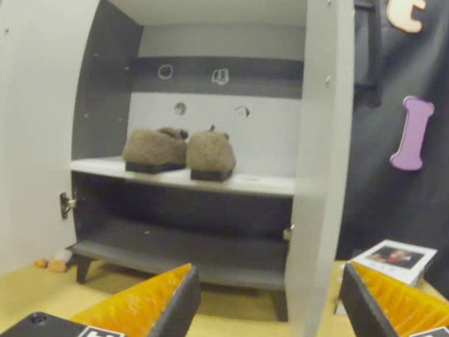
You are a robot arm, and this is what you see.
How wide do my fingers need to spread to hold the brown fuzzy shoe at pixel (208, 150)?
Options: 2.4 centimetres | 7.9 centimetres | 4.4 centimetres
7.9 centimetres
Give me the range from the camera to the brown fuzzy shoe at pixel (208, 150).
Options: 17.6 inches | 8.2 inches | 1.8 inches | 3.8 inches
17.6 inches
